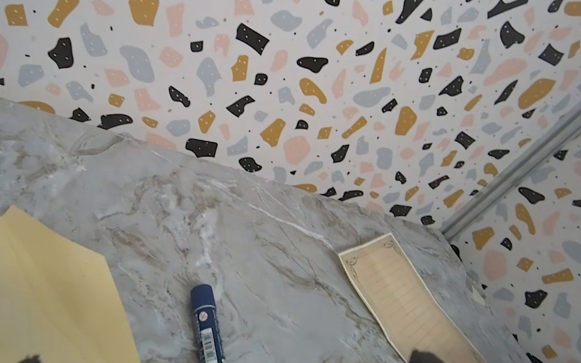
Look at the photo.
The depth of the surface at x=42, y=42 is 42.5 cm.
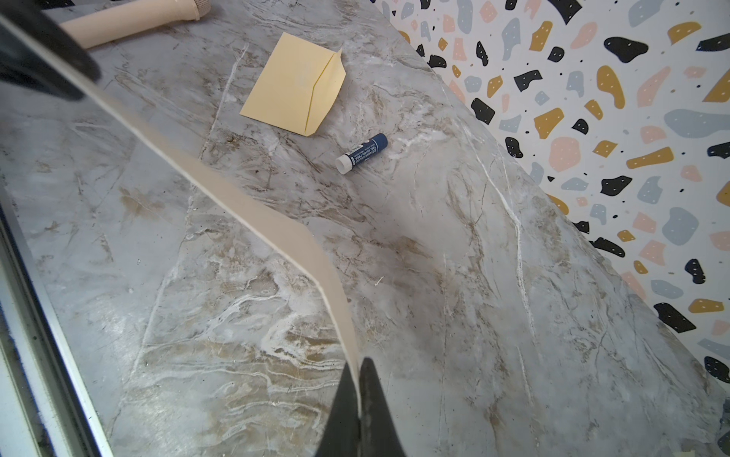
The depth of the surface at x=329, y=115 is 45.4 cm.
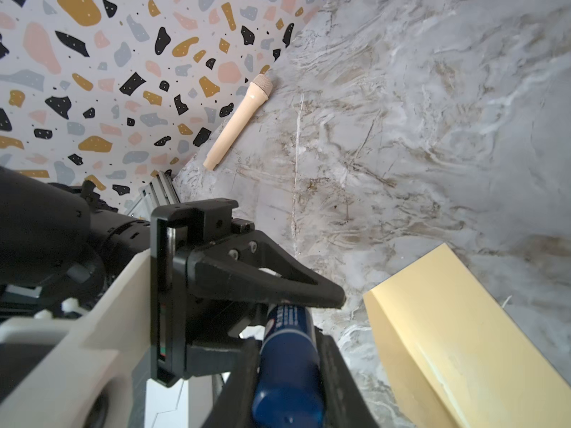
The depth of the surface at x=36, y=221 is 13.0 cm.
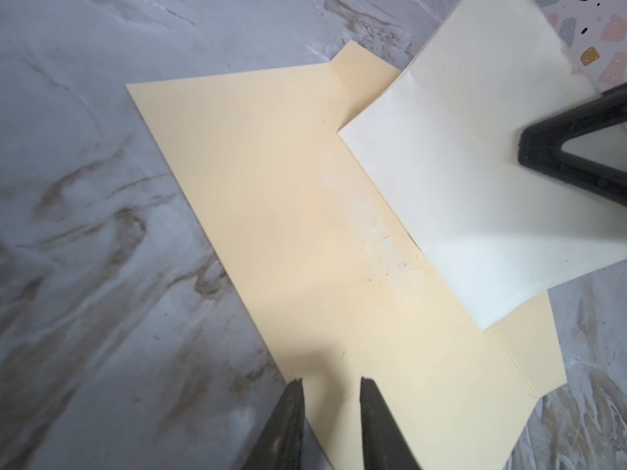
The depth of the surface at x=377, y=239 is 13.4 cm.
